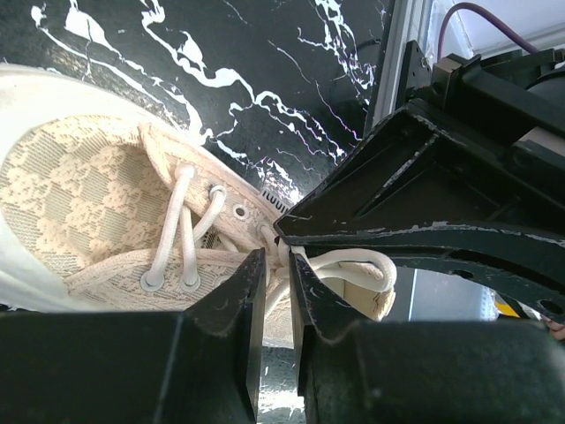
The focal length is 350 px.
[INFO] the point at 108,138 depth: 13.2 centimeters
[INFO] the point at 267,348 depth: 25.5 centimeters
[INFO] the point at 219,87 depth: 23.0 centimeters
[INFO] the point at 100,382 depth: 3.0 centimeters
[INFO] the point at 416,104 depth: 15.2 centimeters
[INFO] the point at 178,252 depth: 14.2 centimeters
